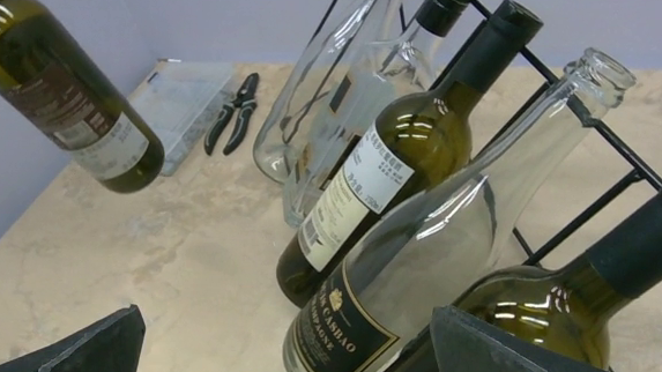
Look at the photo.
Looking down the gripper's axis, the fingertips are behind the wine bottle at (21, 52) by 27 centimetres.
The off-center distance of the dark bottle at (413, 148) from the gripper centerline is 9 centimetres right.
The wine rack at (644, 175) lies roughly 20 centimetres from the fingertips.
